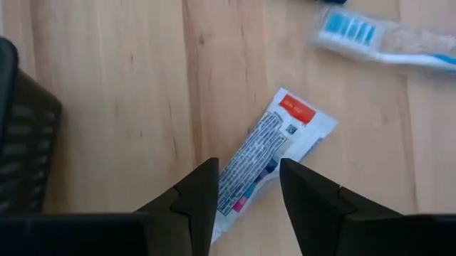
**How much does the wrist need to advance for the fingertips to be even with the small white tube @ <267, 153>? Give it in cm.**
Close to 1.7 cm.

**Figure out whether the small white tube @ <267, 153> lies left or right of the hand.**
Right, as far as I can tell.

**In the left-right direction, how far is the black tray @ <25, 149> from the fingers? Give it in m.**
From here, 0.089 m left.

